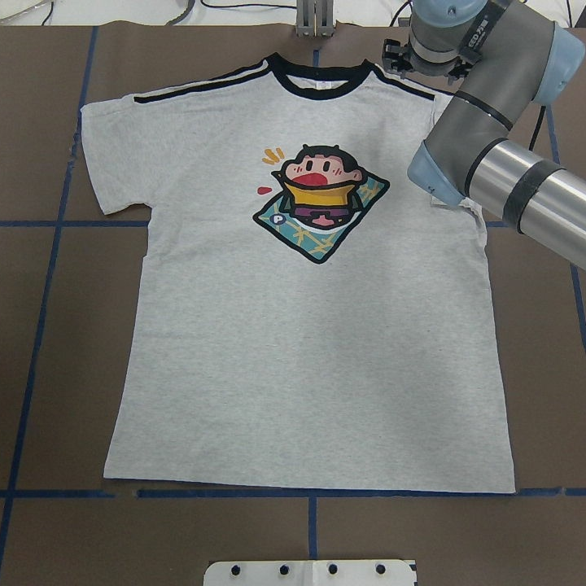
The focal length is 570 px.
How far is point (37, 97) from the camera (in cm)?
97.8
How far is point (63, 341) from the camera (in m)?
0.826
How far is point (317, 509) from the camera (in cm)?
75.2
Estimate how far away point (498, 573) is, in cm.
72.8
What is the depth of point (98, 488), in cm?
75.6
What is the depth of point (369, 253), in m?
0.880
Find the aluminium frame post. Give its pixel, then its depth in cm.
(314, 18), 99.2 cm
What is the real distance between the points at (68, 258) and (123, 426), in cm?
27.7
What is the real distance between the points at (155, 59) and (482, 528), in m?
0.927
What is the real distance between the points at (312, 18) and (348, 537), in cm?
83.7
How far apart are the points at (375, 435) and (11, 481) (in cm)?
49.1
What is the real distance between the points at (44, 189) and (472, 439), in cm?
76.5
